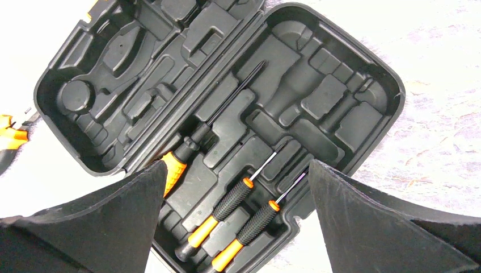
After exchanging the two side halves of this picture, would the right half contain the part of the case at (149, 65)?

yes

If the image were rotated by two quarter turns, would the case at (149, 65) sit on the right or left?

right

